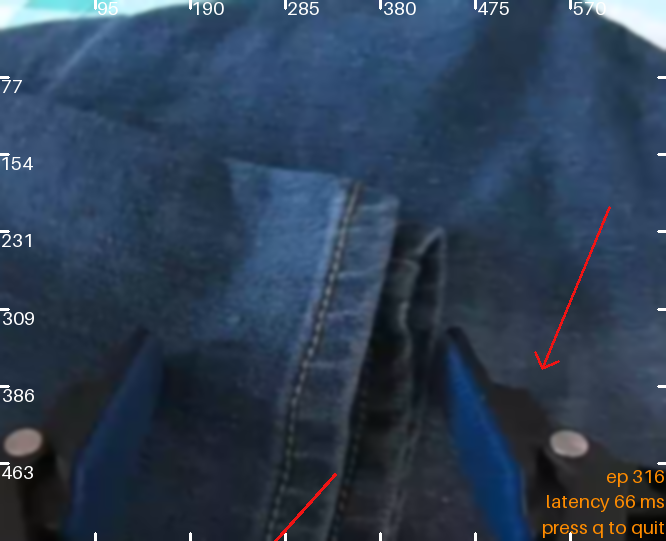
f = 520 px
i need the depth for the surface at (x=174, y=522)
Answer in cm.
9.6

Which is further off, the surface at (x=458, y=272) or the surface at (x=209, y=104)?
surface at (x=209, y=104)

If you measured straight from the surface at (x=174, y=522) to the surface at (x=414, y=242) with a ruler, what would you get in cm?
8.6

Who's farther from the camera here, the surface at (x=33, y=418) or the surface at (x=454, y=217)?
surface at (x=454, y=217)

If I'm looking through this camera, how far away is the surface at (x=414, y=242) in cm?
12.9

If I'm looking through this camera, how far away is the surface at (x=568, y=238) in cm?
13.2

